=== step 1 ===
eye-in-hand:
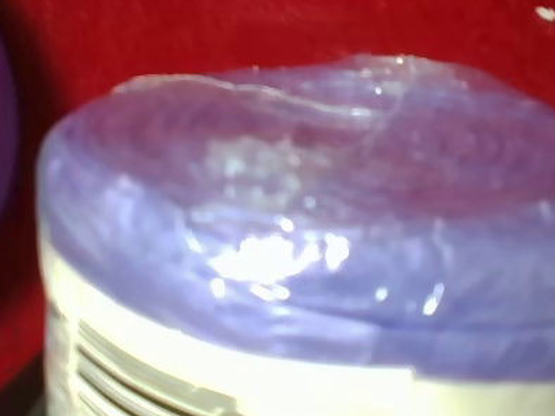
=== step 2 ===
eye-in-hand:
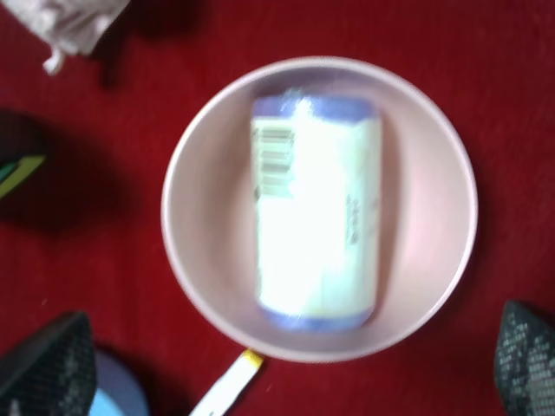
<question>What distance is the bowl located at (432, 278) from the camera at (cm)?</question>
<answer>27.3 centimetres</answer>
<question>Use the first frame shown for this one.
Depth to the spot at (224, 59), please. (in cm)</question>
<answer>23.2 centimetres</answer>
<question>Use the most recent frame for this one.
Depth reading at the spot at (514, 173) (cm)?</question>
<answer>32.6 centimetres</answer>
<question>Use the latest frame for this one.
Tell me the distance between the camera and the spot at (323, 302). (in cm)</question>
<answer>25.4 centimetres</answer>
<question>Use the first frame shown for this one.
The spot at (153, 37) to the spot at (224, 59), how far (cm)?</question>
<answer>2.1 centimetres</answer>
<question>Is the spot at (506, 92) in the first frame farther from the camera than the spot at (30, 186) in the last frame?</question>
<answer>no</answer>
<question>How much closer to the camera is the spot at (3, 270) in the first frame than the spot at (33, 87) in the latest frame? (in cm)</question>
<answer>5.0 centimetres</answer>
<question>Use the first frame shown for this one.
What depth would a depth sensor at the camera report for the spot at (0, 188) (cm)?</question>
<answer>24.3 centimetres</answer>
